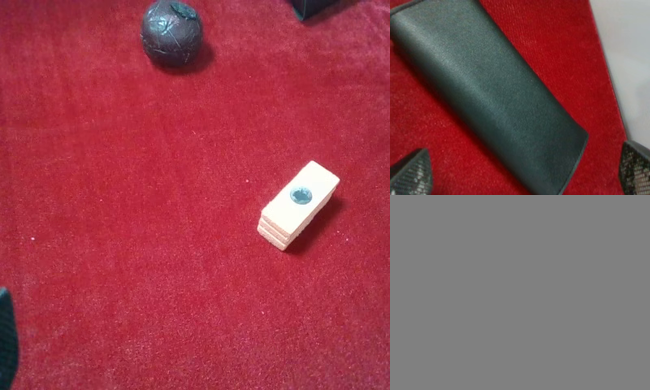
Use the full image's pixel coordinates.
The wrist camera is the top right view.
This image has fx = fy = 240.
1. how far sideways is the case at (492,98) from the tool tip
0.024 meters left.
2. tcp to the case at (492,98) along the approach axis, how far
0.064 meters.
